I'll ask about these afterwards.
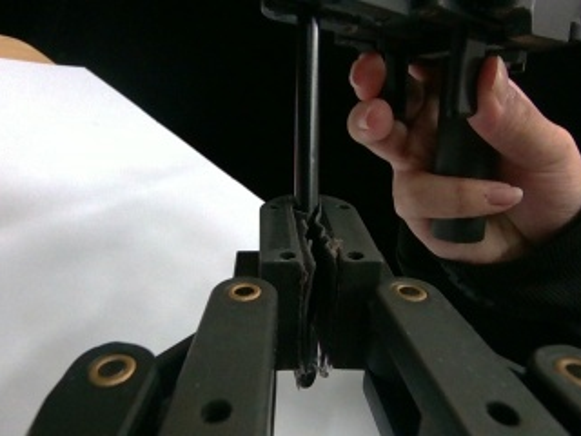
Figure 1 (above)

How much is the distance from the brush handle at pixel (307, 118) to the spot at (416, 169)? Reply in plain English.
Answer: The distance separating the brush handle at pixel (307, 118) and the spot at (416, 169) is roughly 11.4 cm.
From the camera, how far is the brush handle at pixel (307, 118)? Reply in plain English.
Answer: The picture puts the brush handle at pixel (307, 118) at a depth of 10.1 cm.
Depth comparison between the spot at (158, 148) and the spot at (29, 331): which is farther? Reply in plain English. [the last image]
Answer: Of the spot at (158, 148) and the spot at (29, 331), the more remote from the camera is the spot at (158, 148).
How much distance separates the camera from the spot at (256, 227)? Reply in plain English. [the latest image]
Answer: From where the picture was taken, the spot at (256, 227) is about 45.1 cm away.
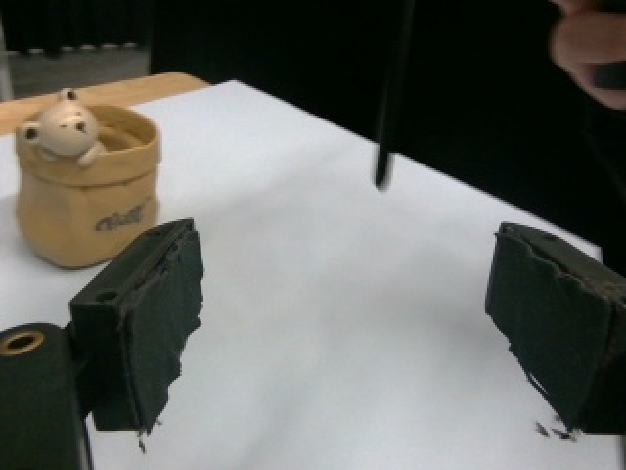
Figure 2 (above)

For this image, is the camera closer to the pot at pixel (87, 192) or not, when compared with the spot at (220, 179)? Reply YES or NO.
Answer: YES
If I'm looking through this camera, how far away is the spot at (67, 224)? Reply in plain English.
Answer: The distance between the lens and the spot at (67, 224) is 23.7 cm.
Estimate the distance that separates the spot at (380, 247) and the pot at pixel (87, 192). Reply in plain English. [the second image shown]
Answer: As the crow flies, the spot at (380, 247) to the pot at pixel (87, 192) is 22.9 cm.
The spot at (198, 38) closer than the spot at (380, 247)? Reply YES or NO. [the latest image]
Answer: NO
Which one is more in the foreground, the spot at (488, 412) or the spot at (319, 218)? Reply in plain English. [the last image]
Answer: Weighing the spot at (488, 412) against the spot at (319, 218) for camera distance, the nearer is the spot at (488, 412).
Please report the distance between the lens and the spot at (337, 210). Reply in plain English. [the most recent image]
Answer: The camera sees the spot at (337, 210) at a depth of 39.4 cm.
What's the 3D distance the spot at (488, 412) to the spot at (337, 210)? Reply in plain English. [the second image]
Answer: The estimated distance from the spot at (337, 210) to the spot at (488, 412) is 20.6 cm.
